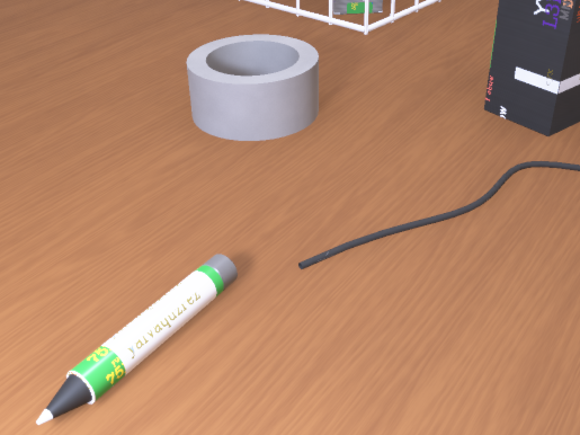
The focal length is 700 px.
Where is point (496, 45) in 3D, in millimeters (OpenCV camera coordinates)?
(160, -134, 550)

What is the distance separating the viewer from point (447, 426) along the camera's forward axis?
1.053 feet

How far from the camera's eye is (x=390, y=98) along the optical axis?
1.992 feet

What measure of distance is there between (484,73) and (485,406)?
0.394m

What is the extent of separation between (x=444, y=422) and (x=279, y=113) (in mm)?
289

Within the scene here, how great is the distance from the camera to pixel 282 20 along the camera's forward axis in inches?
30.83

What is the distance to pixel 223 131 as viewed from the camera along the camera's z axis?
55.1 centimetres

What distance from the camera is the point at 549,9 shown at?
50.1 cm

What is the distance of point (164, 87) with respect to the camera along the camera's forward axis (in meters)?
0.640

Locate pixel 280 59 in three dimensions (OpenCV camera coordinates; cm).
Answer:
(-0.8, -13.6, 60.0)

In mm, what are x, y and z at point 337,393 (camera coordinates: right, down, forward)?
(22, 84, 338)

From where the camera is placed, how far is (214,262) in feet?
1.289

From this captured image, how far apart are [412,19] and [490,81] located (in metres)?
0.235

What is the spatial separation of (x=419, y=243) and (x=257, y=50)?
0.256 m

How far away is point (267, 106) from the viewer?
0.535 metres

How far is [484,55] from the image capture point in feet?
2.236
